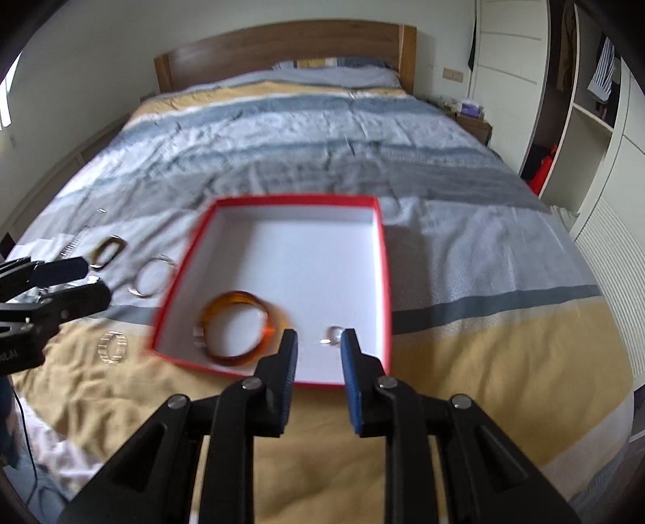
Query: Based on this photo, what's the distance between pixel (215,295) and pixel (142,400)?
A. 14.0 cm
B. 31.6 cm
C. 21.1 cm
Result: A. 14.0 cm
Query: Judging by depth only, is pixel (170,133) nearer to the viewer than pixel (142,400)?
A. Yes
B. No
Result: B. No
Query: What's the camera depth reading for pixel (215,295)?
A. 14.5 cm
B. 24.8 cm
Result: B. 24.8 cm
